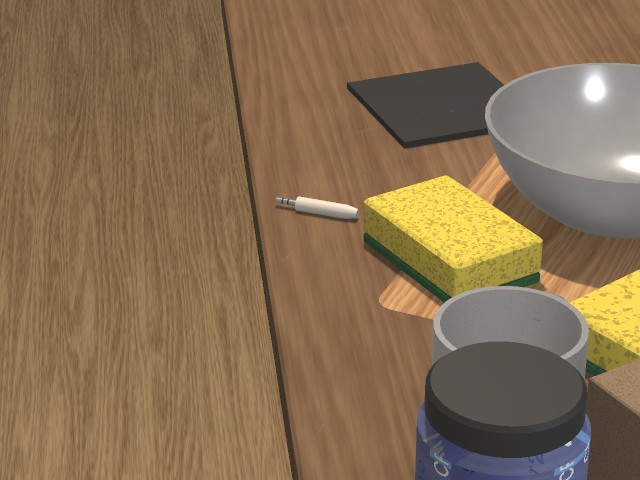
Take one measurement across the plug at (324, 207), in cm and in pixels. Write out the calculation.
Real span ~ 5.3 cm
Opposite edges: (275, 199), (358, 213)
Span in the image = sqrt((358 - 275)**2 + (213 - 199)**2) = 84 px
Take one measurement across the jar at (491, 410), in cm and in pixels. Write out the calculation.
Real span ~ 6.9 cm
Opposite edges: (419, 410), (585, 410)
Span in the image = 585 - 419 = 166 px
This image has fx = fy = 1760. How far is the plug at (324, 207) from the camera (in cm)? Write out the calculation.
Distance from the camera = focal length * real span / span in the image = 1760 * 5.3 / 84 = 111.0 cm
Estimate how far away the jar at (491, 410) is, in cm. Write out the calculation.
Distance from the camera = focal length * real span / span in the image = 1760 * 6.9 / 166 = 73.2 cm
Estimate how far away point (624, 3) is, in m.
1.370
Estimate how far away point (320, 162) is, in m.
1.130
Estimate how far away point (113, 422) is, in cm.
211.2
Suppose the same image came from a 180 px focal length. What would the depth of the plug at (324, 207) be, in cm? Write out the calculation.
Distance from the camera = focal length * real span / span in the image = 180 * 5.3 / 84 = 11.4 cm
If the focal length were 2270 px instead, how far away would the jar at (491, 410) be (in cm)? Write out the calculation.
Distance from the camera = focal length * real span / span in the image = 2270 * 6.9 / 166 = 94.4 cm
